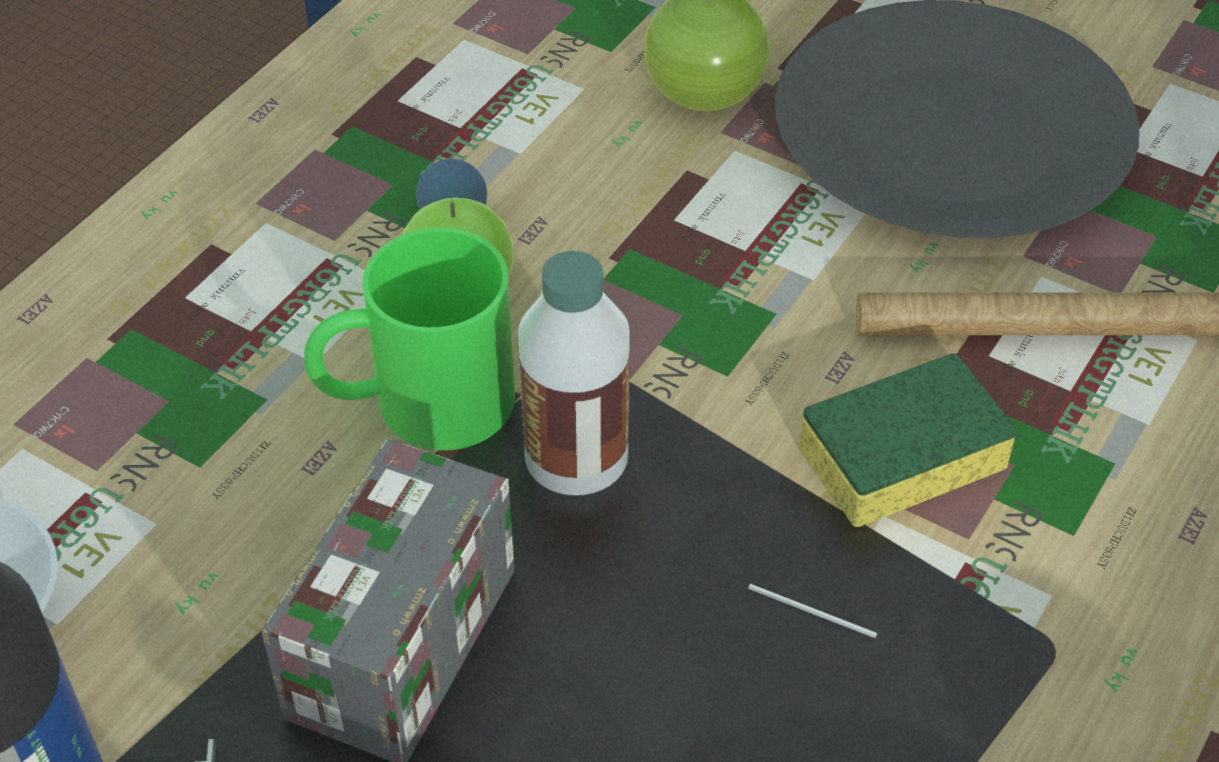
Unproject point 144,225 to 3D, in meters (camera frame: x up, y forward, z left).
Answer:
(0.095, 1.132, 0.285)

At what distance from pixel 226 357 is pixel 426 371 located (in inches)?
6.14

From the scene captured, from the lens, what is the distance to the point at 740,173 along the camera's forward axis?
3.814ft

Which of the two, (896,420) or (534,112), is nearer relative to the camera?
(896,420)

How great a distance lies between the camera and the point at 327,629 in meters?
0.844

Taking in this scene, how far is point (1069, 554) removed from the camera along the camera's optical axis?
96.9cm

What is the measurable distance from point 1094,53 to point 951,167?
137 millimetres

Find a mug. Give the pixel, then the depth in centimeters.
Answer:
(430, 366), 96.2 centimeters

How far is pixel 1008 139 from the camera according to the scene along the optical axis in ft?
3.864

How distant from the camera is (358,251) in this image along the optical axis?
111.7 centimetres

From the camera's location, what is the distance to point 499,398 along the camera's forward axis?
1007 millimetres

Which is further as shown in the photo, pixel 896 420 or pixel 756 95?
pixel 756 95

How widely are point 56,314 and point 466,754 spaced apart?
387mm

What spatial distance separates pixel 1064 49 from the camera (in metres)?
1.215

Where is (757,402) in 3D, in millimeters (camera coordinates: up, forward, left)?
(-12, 1038, -83)

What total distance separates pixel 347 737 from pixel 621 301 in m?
0.325

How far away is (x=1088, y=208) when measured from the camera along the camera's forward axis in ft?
3.646

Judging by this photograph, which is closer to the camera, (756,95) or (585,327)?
(585,327)
